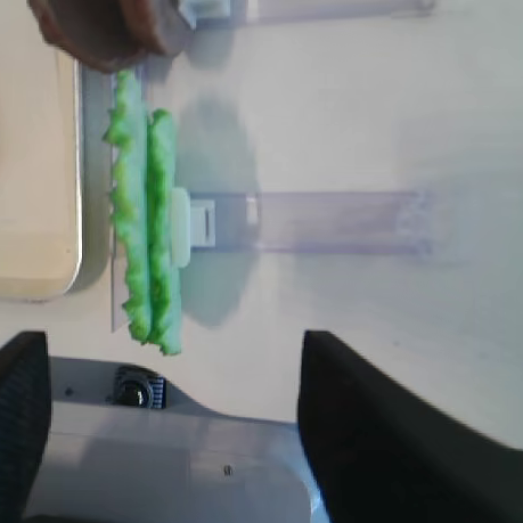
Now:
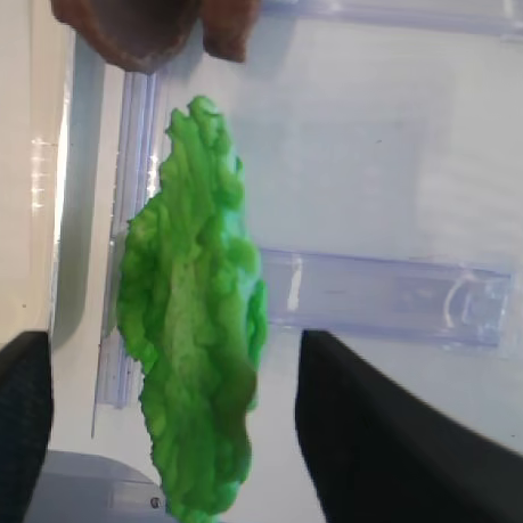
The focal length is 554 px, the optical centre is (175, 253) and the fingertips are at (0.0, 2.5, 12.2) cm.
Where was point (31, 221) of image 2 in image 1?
[64, 191]
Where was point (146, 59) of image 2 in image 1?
[112, 62]
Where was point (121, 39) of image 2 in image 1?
[88, 48]
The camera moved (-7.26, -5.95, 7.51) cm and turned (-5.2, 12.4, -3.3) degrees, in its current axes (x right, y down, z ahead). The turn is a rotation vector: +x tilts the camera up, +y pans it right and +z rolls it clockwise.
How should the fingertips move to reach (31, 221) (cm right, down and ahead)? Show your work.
In image 1: (64, 191)
Lens distortion: small
Without the rotation = (64, 191) rotated by (5.2, -12.4, 3.3) degrees = (-66, 122)
Parallax in y = 122 - 221 = -99 px
Pixels from centre = 122 - 253 = -131 px
Depth = (focal length * move down - pixels from centre * move ahead) / parallax = (554 * (-5.95) - (-131) * 7.51) / (-99) = (-3296.3 - (-983.81)) / (-99) = -2312.49 / (-99) = 23.4 cm
Right of the camera = (x - centre x) * depth / focal length = (31 - 175) * 23.4 / 554 = -6.1 cm
Down from the camera = (y - centre y) * depth / focal length = (221 - 253) * 23.4 / 554 = -1.4 cm
Offset = (right, down, depth) - fingertips = (-6.1, -1.4, 23.4) - (0.0, 2.5, 12.2) = (-6.1, -3.9, 11.2) cm
Between the fingers? no
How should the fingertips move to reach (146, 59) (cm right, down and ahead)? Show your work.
In image 1: (112, 62)
Lens distortion: small
Without the rotation = (112, 62) rotated by (5.2, -12.4, 3.3) degrees = (-6, -15)
Parallax in x = -6 - 146 = -152 px
Pixels from centre = -6 - 175 = -181 px
Depth = (focal length * move right - pixels from centre * move ahead) / parallax = (554 * (-7.26) - (-181) * 7.51) / (-152) = (-4022.04 - (-1359.31)) / (-152) = -2662.73 / (-152) = 17.5 cm
Right of the camera = (x - centre x) * depth / focal length = (146 - 175) * 17.5 / 554 = -0.9 cm
Down from the camera = (y - centre y) * depth / focal length = (59 - 253) * 17.5 / 554 = -6.1 cm
Offset = (right, down, depth) - fingertips = (-0.9, -6.1, 17.5) - (0.0, 2.5, 12.2) = (-0.9, -8.6, 5.3) cm
Between the fingers? no
